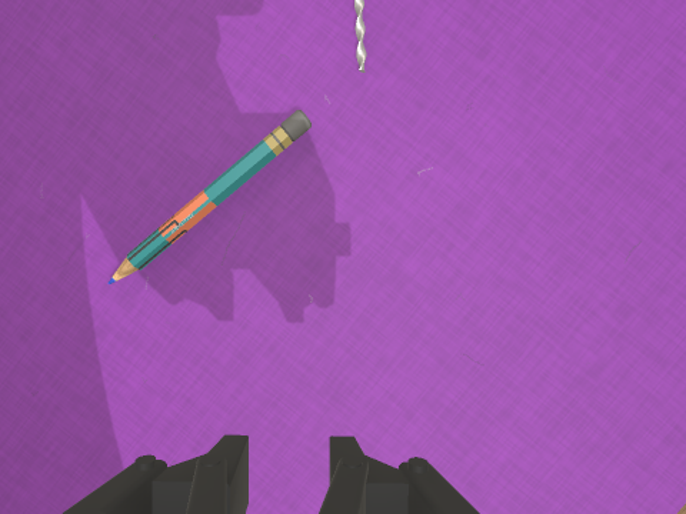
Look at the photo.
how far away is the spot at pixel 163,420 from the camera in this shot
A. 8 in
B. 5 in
A
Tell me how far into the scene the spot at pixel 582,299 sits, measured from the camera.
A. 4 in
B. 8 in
B
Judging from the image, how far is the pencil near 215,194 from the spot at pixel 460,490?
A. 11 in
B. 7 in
B
